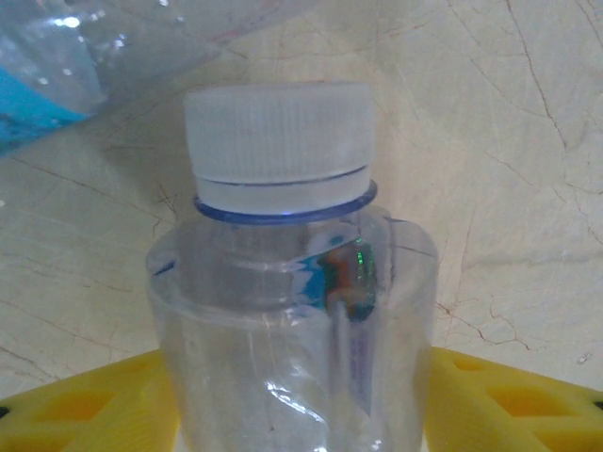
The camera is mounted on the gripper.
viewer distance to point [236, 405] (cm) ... 7.2
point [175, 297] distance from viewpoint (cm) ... 7.6
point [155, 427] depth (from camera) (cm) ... 7.4
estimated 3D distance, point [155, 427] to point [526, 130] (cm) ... 12.9
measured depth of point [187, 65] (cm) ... 8.3
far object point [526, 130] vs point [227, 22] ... point [526, 130]
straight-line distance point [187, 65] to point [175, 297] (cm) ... 5.1
